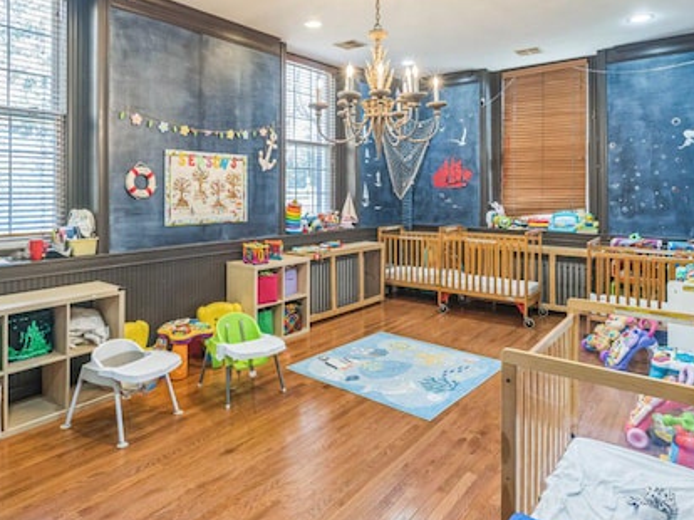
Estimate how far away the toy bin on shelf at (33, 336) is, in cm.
280.8
